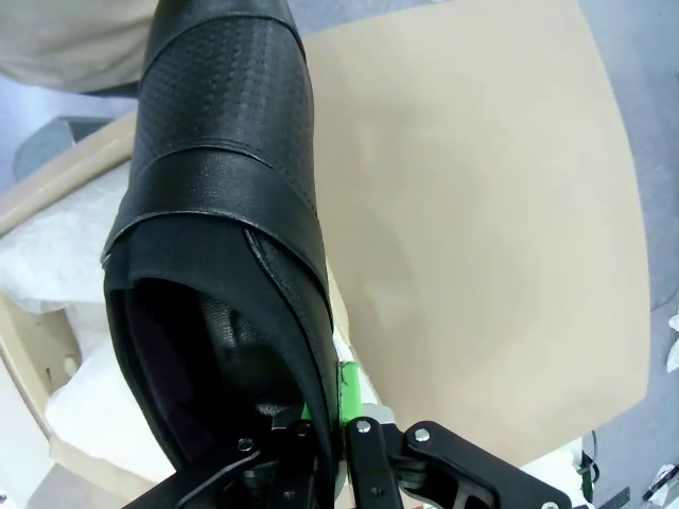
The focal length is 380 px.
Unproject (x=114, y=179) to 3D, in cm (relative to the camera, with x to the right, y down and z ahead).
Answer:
(-19.3, -7.1, 29.1)

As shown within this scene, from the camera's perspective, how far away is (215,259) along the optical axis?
0.278ft

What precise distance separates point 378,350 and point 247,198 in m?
0.342

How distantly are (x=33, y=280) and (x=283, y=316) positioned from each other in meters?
0.335

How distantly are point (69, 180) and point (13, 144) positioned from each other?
88.1cm

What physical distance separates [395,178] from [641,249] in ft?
1.139

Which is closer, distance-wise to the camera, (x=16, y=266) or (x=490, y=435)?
(x=16, y=266)

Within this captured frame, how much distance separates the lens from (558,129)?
0.371 meters

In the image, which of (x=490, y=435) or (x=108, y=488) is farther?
(x=490, y=435)

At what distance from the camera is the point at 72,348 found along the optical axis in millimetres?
383

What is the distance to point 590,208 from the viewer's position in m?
0.388

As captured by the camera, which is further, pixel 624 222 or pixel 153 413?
pixel 624 222

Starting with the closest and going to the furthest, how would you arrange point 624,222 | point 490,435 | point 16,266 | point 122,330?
1. point 122,330
2. point 16,266
3. point 624,222
4. point 490,435

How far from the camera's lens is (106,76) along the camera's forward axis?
42.7cm

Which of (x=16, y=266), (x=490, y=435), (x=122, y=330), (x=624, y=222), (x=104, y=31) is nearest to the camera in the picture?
(x=122, y=330)

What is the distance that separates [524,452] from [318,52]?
1.839ft

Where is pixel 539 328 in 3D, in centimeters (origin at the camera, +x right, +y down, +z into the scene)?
(23.9, 7.8, 41.4)

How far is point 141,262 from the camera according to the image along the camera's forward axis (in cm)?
8.5

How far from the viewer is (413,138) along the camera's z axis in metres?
0.370

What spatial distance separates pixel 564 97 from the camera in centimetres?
36.3

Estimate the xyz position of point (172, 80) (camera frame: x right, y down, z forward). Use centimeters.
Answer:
(-5.6, -6.2, 11.3)

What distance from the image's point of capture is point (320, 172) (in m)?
0.374

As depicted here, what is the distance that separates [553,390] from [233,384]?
1.493 ft
